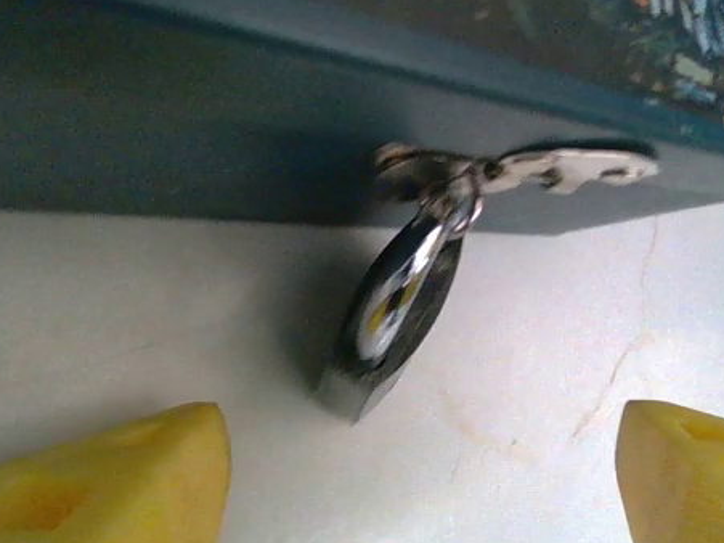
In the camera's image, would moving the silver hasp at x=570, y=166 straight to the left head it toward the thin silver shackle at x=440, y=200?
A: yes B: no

A: yes

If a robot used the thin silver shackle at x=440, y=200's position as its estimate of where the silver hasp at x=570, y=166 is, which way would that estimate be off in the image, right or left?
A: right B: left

B: left

